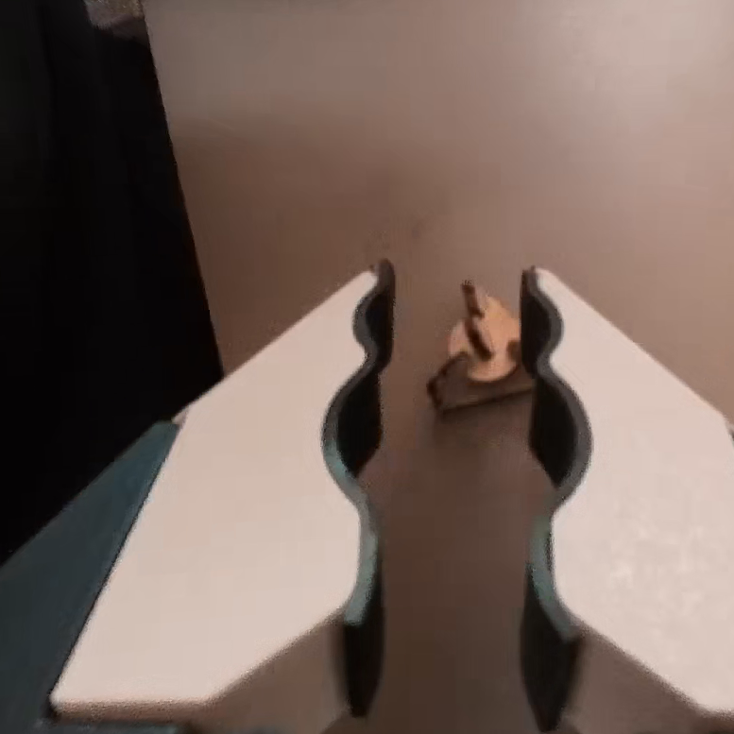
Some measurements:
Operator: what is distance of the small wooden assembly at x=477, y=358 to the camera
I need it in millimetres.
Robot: approximately 181 millimetres
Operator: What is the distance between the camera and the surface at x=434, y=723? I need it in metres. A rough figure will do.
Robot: approximately 0.16 metres
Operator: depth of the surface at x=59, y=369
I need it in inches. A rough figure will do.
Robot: approximately 8 inches
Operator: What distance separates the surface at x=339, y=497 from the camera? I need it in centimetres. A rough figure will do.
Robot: approximately 9 centimetres
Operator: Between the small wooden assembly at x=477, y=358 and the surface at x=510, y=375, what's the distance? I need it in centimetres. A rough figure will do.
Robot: approximately 1 centimetre
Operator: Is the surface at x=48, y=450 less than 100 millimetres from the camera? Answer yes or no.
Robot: no
